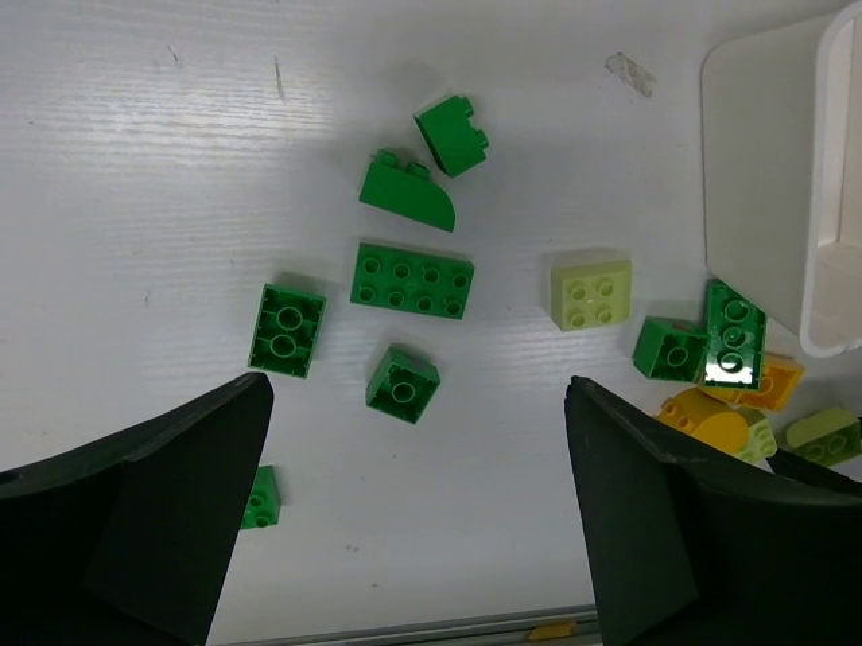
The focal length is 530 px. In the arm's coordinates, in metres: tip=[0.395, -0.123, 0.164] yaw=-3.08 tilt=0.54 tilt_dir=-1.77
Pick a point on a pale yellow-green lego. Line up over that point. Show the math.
Pale yellow-green lego: pixel (590, 295)
Where the gripper would land: (380, 265)
Gap right in the image ≈ 0.113 m
Gap up in the image ≈ -0.017 m
Image right, in the arm's axes = (cos(yaw), sin(yaw)) = (cos(-3.08), sin(-3.08)) = (-0.998, -0.062)
Image up, in the arm's axes = (-sin(yaw), cos(yaw)) = (0.062, -0.998)
Move = gap right × image right + gap up × image up = 0.113 × (-0.998, -0.062) + (-0.017) × (0.062, -0.998) = (-0.114, 0.010) m
New position = tip + move = (0.395, -0.123) + (-0.114, 0.010) = (0.281, -0.113) m
Distance to move = √((-0.114)² + 0.010²) = 0.114 m
Lined up before the move (within 0.02 m)? 0.114 ≥ 0.02, so no
